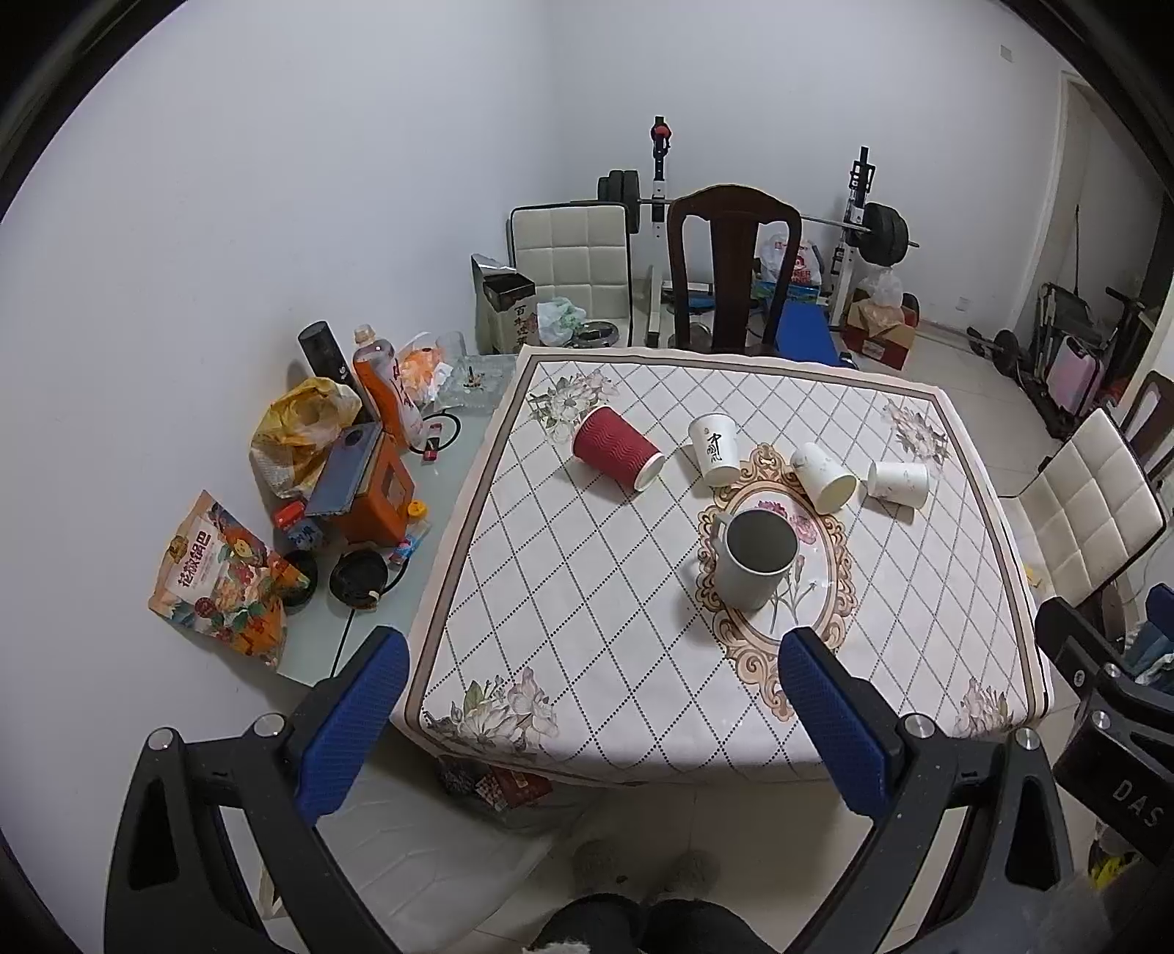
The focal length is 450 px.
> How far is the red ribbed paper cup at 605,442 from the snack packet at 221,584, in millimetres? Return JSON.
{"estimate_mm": 543}
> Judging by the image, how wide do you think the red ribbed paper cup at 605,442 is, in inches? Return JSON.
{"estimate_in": 2.8}
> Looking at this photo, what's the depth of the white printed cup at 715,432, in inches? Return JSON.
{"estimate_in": 23.7}
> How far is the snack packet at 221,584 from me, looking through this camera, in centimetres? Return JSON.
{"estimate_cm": 41.4}
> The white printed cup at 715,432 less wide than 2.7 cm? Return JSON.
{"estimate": false}
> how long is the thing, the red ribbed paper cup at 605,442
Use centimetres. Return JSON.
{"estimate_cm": 12.2}
